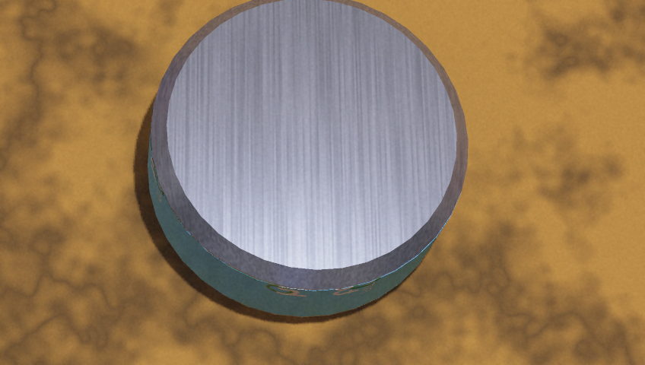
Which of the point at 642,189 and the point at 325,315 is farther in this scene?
the point at 642,189

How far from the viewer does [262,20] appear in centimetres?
41.1

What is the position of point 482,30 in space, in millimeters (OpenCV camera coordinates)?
(48, -46, 459)

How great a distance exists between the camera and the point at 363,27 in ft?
1.360

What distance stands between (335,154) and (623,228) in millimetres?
96

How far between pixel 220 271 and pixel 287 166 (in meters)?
0.033

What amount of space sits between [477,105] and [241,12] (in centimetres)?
8.1

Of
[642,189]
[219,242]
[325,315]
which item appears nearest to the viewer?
[219,242]

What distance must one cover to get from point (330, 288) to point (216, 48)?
2.81 inches

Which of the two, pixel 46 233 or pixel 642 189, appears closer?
pixel 46 233

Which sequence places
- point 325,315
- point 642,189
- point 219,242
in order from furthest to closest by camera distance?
point 642,189, point 325,315, point 219,242

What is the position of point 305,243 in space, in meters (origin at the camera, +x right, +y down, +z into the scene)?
(-0.004, 0.016, 0.391)

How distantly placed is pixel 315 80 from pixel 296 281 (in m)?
0.056

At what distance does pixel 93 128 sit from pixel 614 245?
0.501 ft

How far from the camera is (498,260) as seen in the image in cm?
43.4

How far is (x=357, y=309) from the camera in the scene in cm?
42.3

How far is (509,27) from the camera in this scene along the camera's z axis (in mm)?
461

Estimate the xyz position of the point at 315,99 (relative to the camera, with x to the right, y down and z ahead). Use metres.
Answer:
(-0.002, -0.022, 0.405)

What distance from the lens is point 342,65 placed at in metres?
0.410

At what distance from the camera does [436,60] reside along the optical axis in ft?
1.371

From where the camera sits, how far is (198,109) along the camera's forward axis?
400mm

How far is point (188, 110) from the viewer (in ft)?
1.310

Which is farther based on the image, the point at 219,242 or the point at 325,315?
the point at 325,315
